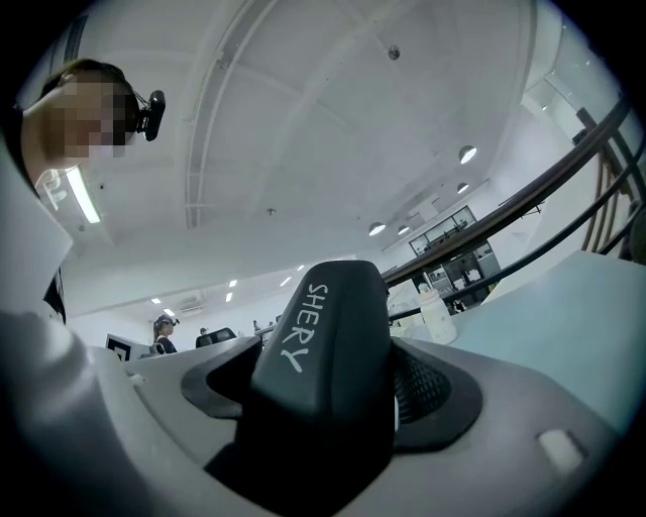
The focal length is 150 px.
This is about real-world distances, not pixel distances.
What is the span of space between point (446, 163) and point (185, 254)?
801.9 centimetres

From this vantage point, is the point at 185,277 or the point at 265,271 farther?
the point at 265,271

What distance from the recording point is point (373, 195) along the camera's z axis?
4.616 metres

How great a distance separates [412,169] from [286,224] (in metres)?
4.232

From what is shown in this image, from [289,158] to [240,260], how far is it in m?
2.486

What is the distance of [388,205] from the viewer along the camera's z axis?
546.3 centimetres

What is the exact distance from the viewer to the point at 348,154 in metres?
2.991

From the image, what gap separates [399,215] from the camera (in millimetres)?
6379

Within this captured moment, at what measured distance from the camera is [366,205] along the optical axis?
498.0cm

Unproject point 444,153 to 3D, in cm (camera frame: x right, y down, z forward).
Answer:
(388.8, -343.8, 344.0)

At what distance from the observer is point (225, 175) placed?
7.342 feet

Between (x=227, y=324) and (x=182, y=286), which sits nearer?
(x=182, y=286)

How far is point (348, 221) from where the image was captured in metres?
5.516

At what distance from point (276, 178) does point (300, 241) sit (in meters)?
1.944

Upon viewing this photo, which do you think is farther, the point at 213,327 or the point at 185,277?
the point at 213,327

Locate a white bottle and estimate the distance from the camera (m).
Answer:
(436, 315), 0.373 m

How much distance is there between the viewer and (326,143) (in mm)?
2565

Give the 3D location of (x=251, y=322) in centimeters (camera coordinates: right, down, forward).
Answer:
(-359.9, 309.8, 725.9)
